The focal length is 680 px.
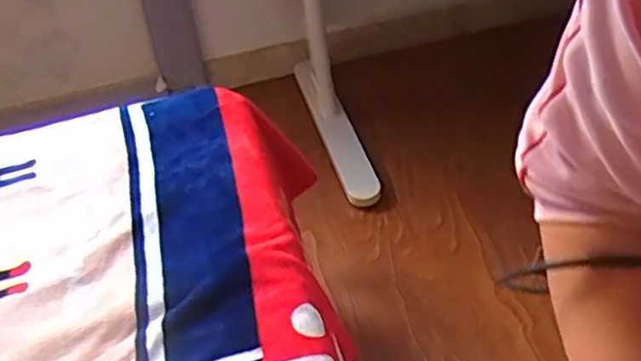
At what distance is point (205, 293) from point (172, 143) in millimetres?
286

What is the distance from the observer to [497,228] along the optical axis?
5.249ft

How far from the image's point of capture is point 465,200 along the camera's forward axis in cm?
171.2

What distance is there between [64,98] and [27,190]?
0.970 m

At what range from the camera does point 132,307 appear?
83.6 cm

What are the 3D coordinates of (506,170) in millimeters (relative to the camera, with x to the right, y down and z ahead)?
(510, -28, 1839)

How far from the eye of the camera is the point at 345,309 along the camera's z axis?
1.437m

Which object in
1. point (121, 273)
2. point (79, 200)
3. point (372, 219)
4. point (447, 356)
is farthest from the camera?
point (372, 219)

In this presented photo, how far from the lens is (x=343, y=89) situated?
202.0cm

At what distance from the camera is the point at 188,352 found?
2.591 feet

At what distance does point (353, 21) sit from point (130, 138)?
3.279 feet

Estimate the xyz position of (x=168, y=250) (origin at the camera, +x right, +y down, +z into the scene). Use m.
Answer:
(-0.193, 0.088, 0.886)

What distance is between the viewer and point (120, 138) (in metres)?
1.049

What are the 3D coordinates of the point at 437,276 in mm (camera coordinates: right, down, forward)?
(259, 212, 1503)

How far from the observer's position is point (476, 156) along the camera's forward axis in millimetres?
1972

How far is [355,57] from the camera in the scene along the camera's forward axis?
2086mm

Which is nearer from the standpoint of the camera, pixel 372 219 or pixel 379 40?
pixel 372 219

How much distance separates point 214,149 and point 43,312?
0.316m

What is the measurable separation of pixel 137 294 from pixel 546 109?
24.12 inches

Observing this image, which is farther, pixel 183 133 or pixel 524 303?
pixel 524 303

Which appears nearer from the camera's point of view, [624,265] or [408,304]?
[624,265]

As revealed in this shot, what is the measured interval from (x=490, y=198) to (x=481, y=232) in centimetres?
14.8

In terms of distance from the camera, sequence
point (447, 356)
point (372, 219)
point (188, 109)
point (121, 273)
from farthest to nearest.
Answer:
point (372, 219) → point (447, 356) → point (188, 109) → point (121, 273)
